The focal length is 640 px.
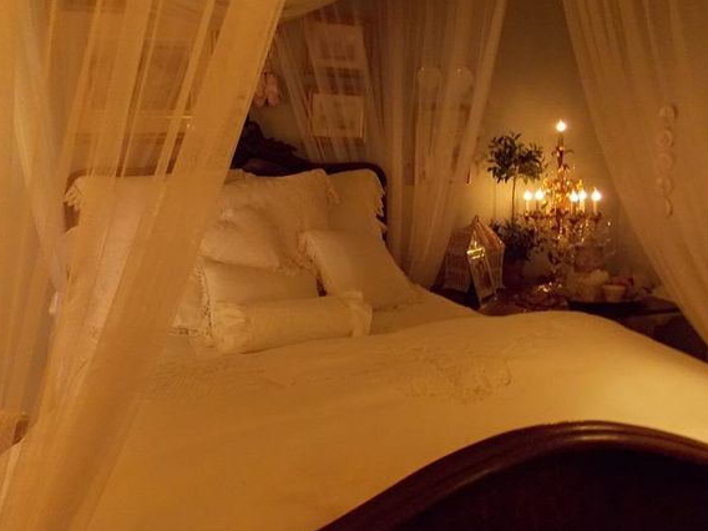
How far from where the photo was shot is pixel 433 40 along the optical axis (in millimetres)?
2934

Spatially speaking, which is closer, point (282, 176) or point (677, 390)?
point (677, 390)

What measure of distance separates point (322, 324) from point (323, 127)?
123 centimetres

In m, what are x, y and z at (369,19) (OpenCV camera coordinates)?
(0.07, -1.16, 2.99)

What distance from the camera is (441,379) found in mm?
1704

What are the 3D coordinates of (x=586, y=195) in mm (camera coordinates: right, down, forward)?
(1214, -371, 3395)

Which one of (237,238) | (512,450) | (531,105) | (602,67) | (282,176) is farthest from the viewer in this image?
(531,105)

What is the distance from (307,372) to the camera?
1783 mm

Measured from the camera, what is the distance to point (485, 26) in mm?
2812

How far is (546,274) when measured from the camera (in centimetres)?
373

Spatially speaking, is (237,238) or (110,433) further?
(237,238)

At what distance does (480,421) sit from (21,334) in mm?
989

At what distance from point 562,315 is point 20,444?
181cm

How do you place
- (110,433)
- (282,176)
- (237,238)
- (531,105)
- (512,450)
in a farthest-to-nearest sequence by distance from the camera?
(531,105) > (282,176) > (237,238) > (512,450) > (110,433)

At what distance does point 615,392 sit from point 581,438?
0.40 m

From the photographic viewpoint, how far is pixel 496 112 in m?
3.63

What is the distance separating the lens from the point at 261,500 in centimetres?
119

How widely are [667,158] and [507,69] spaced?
1969mm

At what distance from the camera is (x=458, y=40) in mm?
2840

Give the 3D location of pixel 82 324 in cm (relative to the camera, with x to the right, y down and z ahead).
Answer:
(-39, 9, 91)

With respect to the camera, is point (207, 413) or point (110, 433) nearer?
point (110, 433)

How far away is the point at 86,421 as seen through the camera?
884 millimetres

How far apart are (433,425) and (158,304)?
30.2 inches
